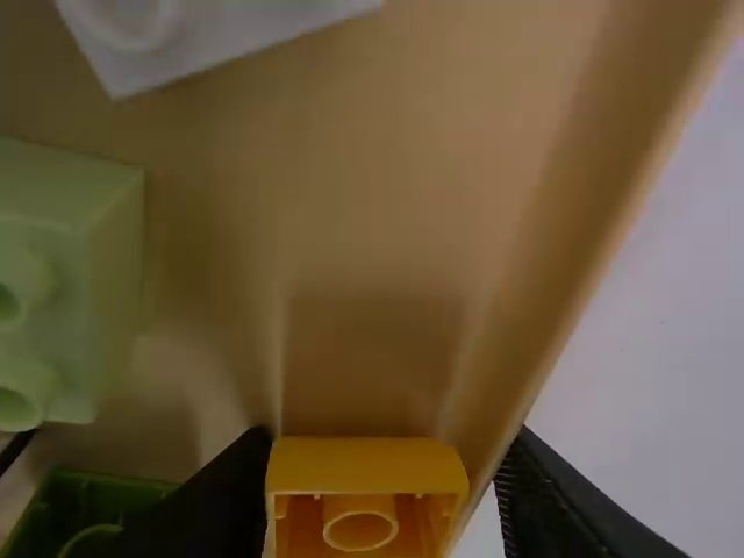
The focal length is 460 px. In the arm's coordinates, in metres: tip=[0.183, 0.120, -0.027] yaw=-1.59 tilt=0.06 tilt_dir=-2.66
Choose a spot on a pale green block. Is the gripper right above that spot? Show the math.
Pale green block: at (83, 279)
Where the gripper would land: (384, 448)
Offset right in the image ≈ -0.032 m
Offset up in the image ≈ 0.054 m
Image right, in the arm's axes = (cos(yaw), sin(yaw)) = (cos(-1.59), sin(-1.59)) = (-0.019, -1.000)
Image up, in the arm's axes = (-sin(yaw), cos(yaw)) = (1.000, -0.019)
Move = offset right × image right + offset up × image up = -0.032 × (-0.019, -1.000) + 0.054 × (1.000, -0.019) = (0.055, 0.031) m
Goal = tip + move = (0.183, 0.120) + (0.055, 0.031) = (0.238, 0.151) m
Length of the move = √(0.055² + 0.031²) = 0.063 m
Lined up (within 0.02 m)? 0.063 ≥ 0.02, so no
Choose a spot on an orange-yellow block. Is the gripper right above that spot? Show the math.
Orange-yellow block: at (366, 465)
Where the gripper would land: (384, 448)
Offset right in the image ≈ -0.003 m
Offset up in the image ≈ 0.016 m, after correcting for the viewing angle (in raw pixels, the point is below the landing spot)
Image right, in the arm's axes = (cos(yaw), sin(yaw)) = (cos(-1.59), sin(-1.59)) = (-0.019, -1.000)
Image up, in the arm's axes = (-sin(yaw), cos(yaw)) = (1.000, -0.019)
Move = offset right × image right + offset up × image up = -0.003 × (-0.019, -1.000) + 0.016 × (1.000, -0.019) = (0.016, 0.003) m
Goal = tip + move = (0.183, 0.120) + (0.016, 0.003) = (0.199, 0.123) m
Length of the move = √(0.016² + 0.003²) = 0.016 m
Lined up (within 0.02 m)? 0.016 < 0.02, so yes
